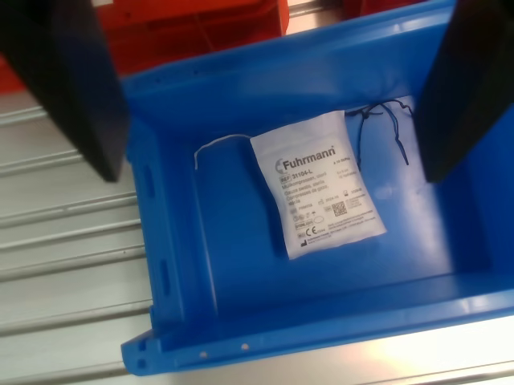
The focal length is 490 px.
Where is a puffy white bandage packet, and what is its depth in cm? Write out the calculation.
Pixel: (306, 160)
Opposite edges: (297, 122), (338, 246)
Size in the image = √((338 − 297)² + (246 − 122)²) = 131 px
Real size ≈ 8.5 cm
Distance from the camera = focal length × real size ÷ size in the image = 490 × 8.5 ÷ 131 = 31.8 cm
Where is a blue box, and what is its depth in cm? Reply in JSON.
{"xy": [234, 302], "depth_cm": 34.8}
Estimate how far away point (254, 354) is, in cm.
23.9
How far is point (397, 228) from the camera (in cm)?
34.3
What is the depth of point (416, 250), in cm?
33.9
